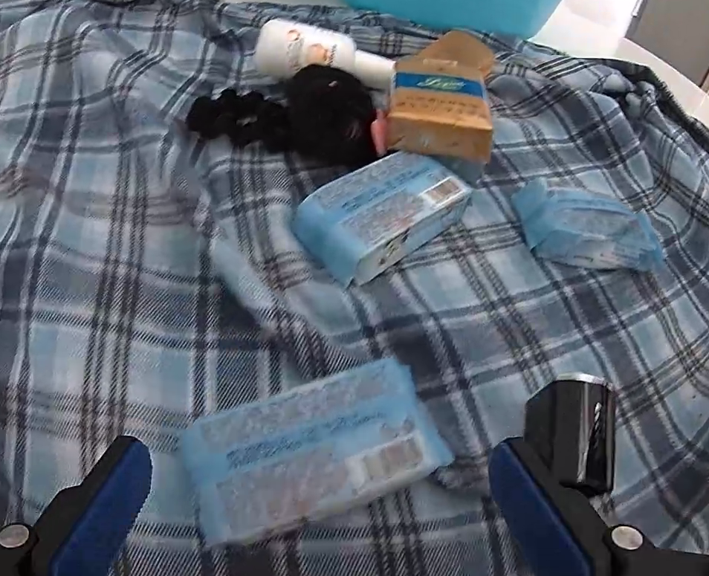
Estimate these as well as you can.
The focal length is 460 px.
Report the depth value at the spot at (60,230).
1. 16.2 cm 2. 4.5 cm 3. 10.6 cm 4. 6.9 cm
1. 16.2 cm
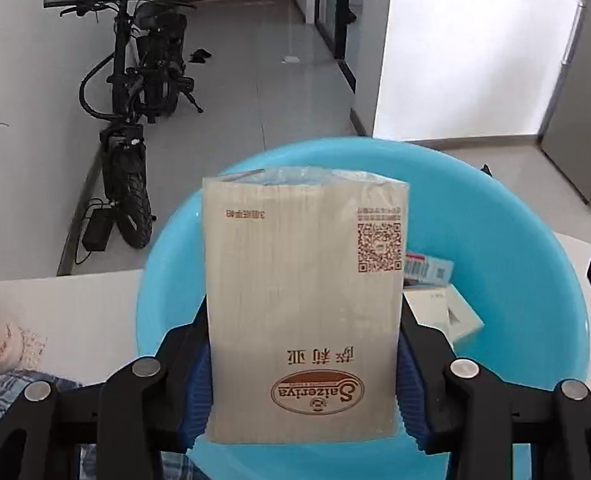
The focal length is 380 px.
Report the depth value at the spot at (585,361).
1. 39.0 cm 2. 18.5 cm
2. 18.5 cm
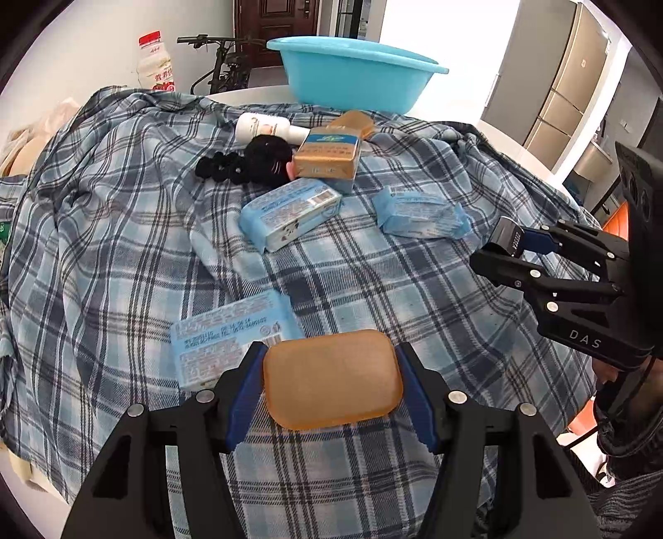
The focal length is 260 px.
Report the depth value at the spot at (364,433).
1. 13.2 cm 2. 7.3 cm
1. 13.2 cm
